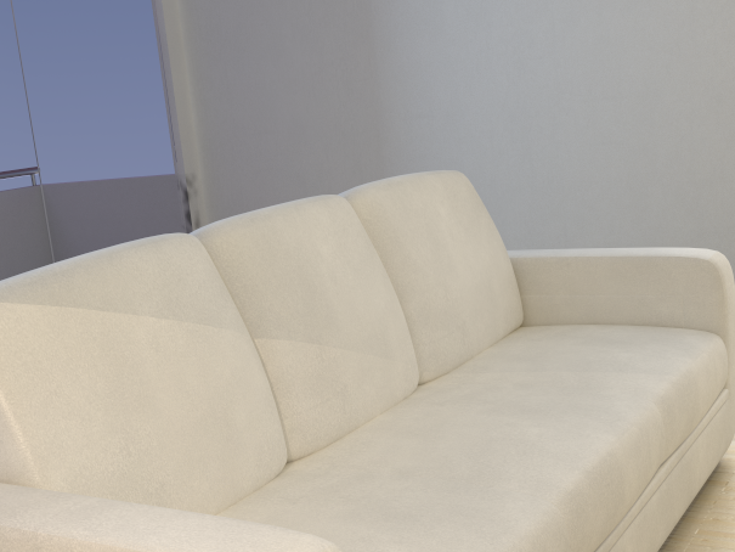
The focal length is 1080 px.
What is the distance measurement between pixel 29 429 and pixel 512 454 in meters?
0.91

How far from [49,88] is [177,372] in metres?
3.54

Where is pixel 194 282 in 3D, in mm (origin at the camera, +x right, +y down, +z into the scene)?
(-323, 13, 2007)

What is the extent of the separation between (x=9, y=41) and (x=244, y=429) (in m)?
3.45

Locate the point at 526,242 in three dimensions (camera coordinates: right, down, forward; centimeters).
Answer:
(74, -15, 509)

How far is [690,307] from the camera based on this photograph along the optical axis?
2940 mm

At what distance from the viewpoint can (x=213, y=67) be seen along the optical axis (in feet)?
18.9

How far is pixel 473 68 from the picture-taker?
5.06 m

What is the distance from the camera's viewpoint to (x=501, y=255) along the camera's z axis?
3.08m

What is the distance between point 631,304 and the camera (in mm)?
3018

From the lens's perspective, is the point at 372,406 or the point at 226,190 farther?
the point at 226,190

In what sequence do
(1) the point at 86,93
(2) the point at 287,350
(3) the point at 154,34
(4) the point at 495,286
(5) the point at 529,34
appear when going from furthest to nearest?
(3) the point at 154,34 → (1) the point at 86,93 → (5) the point at 529,34 → (4) the point at 495,286 → (2) the point at 287,350

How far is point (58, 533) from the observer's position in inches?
53.0

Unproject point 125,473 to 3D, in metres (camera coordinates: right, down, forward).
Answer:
(-0.39, 0.32, 1.70)

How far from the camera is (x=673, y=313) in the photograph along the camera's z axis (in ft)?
9.73

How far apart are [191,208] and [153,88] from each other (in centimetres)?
67

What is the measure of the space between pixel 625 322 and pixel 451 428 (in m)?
1.01

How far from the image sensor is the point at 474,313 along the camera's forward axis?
2.84 meters

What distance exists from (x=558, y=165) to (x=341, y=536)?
3.48 metres

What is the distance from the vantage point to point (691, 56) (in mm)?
4579

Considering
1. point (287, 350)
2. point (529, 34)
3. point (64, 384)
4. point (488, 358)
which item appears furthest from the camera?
point (529, 34)

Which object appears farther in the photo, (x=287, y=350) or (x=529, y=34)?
(x=529, y=34)
